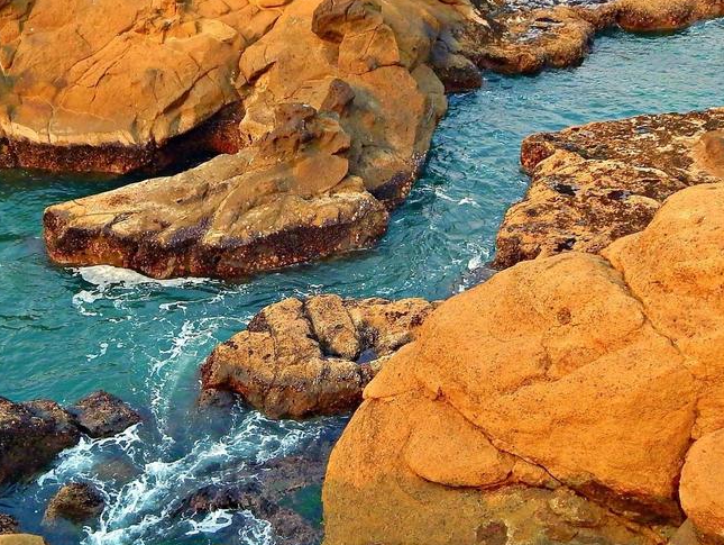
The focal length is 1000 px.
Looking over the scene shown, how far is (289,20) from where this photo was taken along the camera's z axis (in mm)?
47544

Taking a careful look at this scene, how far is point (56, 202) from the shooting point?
4217 centimetres

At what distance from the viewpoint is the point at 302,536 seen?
1024 inches

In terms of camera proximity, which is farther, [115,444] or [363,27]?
[363,27]

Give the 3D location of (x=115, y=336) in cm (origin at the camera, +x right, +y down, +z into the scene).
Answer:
(-861, 223, 3459)

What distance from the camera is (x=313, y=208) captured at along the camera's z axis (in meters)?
39.0

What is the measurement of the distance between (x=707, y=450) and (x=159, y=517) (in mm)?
14734

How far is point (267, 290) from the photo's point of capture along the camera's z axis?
36998 millimetres

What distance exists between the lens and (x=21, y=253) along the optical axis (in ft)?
128

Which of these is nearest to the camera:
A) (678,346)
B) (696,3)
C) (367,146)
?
(678,346)

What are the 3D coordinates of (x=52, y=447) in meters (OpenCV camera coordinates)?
(-9.06, 5.12, 28.94)

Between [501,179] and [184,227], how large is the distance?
581 inches

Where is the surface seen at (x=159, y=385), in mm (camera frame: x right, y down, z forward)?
(-6570, 3681, 32303)

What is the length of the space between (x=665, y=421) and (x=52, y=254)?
1013 inches

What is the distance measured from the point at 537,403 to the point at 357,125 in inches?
983

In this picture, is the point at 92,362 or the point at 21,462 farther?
the point at 92,362

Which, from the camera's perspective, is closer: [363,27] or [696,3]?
[363,27]

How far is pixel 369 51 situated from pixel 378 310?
56.4 feet

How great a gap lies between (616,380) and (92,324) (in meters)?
20.7

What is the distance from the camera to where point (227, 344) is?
105ft

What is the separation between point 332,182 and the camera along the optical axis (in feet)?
131

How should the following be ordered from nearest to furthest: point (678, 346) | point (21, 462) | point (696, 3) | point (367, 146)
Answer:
point (678, 346), point (21, 462), point (367, 146), point (696, 3)

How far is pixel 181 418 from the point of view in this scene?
30889 mm
